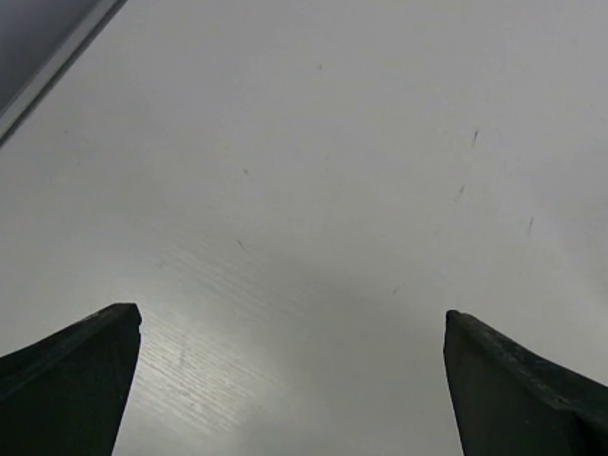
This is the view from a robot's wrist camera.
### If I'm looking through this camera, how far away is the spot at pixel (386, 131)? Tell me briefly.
That's 455 millimetres.

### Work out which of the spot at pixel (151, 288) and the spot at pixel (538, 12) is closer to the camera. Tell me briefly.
That would be the spot at pixel (151, 288).

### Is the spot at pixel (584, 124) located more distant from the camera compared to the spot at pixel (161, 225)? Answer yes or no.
Yes

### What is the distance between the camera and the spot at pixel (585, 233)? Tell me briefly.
About 460 millimetres from the camera.

